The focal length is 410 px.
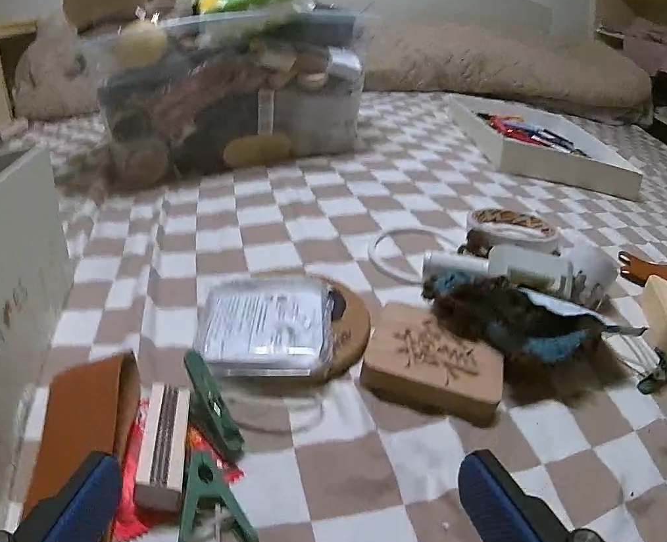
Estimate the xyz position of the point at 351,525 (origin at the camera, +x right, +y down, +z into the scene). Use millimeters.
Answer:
(10, 100, 138)

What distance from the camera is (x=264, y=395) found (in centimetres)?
19.5

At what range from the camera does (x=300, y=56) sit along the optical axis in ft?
1.46

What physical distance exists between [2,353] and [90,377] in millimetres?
51

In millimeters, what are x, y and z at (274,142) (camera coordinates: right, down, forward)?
(-71, -167, 500)

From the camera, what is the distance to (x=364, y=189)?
0.43 m

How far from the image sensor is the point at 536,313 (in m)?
0.20

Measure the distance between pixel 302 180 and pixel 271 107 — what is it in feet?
0.36

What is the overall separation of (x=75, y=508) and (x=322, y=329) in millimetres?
163

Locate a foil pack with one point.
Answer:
(268,323)

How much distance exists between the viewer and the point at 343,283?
0.28m

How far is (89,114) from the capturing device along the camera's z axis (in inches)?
30.15

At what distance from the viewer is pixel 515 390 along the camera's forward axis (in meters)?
0.21

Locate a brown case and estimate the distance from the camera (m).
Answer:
(81,415), 0.149 m

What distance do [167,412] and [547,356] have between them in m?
0.19

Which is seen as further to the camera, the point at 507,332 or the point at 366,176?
the point at 366,176

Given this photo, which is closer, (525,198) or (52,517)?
(52,517)

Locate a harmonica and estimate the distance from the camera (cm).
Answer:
(164, 444), 13.9 cm

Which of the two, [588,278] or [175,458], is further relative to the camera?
[588,278]

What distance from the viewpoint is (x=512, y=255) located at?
0.815 ft

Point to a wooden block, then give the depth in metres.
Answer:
[433, 369], 0.196 metres
